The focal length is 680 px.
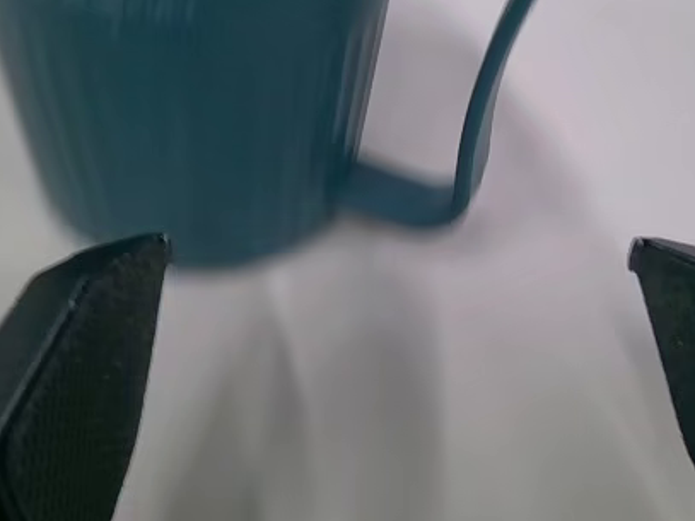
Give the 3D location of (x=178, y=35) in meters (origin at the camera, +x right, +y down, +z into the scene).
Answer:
(-0.025, -0.033, 0.096)

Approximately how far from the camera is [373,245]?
15.5 cm

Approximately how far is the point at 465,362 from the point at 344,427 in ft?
0.10

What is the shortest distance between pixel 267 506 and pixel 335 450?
1.6cm

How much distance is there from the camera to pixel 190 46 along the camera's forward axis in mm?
98

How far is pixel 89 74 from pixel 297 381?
0.223ft

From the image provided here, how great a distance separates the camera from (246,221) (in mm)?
136

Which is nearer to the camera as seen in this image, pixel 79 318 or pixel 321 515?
pixel 79 318

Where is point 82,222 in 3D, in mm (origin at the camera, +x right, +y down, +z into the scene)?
(-55, -8, 138)

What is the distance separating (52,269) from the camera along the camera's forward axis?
0.249 ft

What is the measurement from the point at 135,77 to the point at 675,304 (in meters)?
0.08

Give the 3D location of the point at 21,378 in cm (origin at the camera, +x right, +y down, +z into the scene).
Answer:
(-3.0, 1.1, 6.1)

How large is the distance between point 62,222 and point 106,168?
0.108 feet

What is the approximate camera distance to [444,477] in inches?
4.92

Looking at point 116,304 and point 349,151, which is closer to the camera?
point 116,304

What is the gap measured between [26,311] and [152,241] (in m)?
0.02

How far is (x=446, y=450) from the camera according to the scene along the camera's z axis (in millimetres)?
128

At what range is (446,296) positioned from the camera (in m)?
0.15

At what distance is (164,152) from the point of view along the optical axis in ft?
0.38

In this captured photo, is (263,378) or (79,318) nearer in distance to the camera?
(79,318)

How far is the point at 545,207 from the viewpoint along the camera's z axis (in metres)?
0.17
